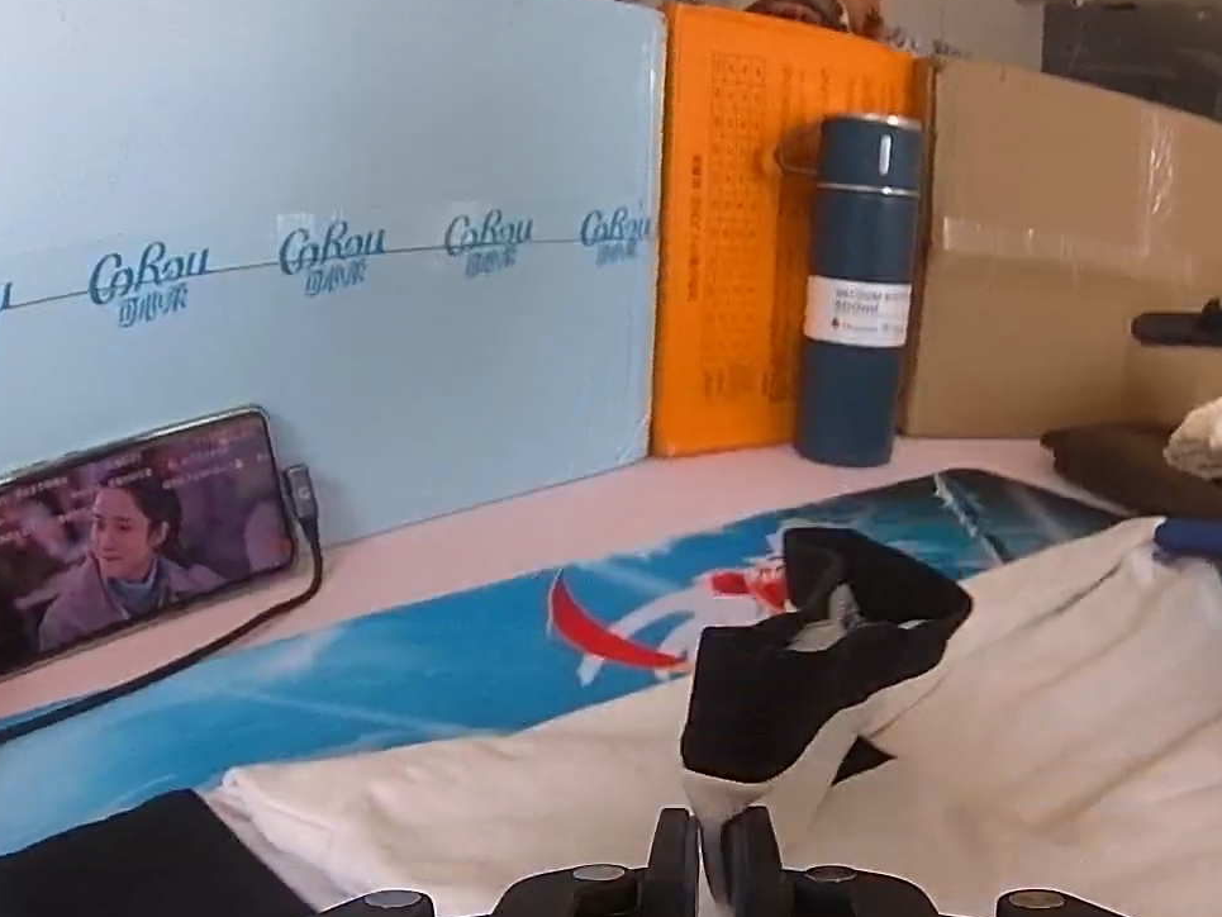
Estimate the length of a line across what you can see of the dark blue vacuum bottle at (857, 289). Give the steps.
True size ≈ 6.3 cm
Edge pixels: (808, 285), (910, 294)
Size in pixels = √((910 − 808)² + (294 − 285)²) = 102 px
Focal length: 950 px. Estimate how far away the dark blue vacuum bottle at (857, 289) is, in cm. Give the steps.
Depth = focal length × true size ÷ size in pixels = 950 × 6.3 ÷ 102 = 58.7 cm
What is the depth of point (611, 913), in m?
0.10
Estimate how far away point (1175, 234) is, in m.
0.65
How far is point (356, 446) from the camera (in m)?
0.41
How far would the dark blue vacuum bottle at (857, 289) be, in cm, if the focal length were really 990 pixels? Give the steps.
Depth = focal length × true size ÷ size in pixels = 990 × 6.3 ÷ 102 = 61.1 cm
